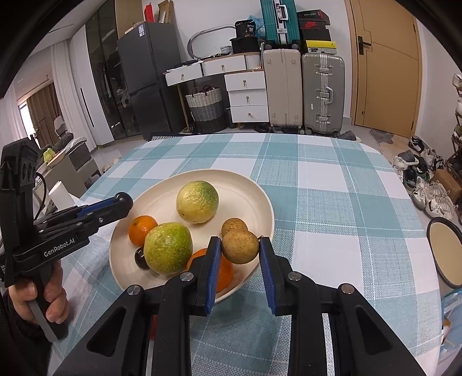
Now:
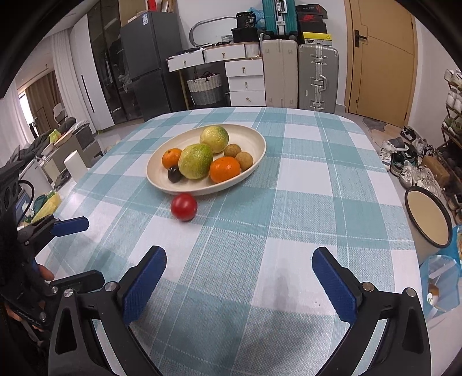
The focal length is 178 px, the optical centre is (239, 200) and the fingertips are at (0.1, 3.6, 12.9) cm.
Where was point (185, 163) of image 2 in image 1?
[150, 260]
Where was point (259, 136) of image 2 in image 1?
[260, 193]
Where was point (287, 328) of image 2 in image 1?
out of view
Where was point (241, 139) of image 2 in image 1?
[238, 196]
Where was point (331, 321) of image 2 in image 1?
out of view
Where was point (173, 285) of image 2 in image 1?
out of view
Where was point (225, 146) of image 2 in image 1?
[213, 213]
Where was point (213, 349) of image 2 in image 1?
out of view
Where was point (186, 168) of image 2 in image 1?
[152, 266]
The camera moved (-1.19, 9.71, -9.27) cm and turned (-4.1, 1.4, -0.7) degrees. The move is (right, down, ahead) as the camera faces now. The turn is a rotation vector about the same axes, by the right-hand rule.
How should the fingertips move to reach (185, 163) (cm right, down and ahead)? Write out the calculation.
Same point in image 1: (150, 260)
Lens distortion: too large to triangulate
Estimated depth ~ 24.3 cm
Right of the camera ~ -7.8 cm
Down from the camera ~ -5.3 cm
From the fingertips = (right, down, depth) - fingertips = (-7.8, -5.3, 24.3) - (0.1, 3.6, 12.9) = (-7.9, -8.9, 11.4) cm
Between the fingers? no
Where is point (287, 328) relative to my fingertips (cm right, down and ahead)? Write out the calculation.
Same point in image 1: out of view, so can't triangulate
Estimated depth ~ 12.6 cm
Right of the camera ~ 4.4 cm
Down from the camera ~ 11.6 cm
From the fingertips = (right, down, depth) - fingertips = (4.4, 11.6, 12.6) - (0.1, 3.6, 12.9) = (4.3, 8.0, -0.3) cm
Between the fingers? no
